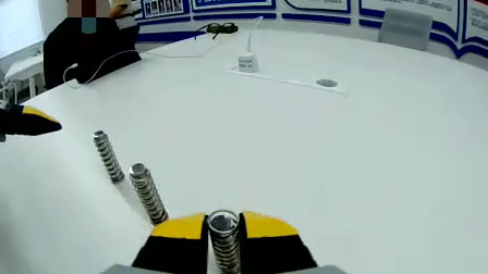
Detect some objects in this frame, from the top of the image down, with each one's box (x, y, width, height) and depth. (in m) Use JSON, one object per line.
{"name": "grey chair", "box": [378, 9, 54, 42], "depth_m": 1.174}
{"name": "black eyeglasses", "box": [195, 23, 44, 16], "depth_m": 1.050}

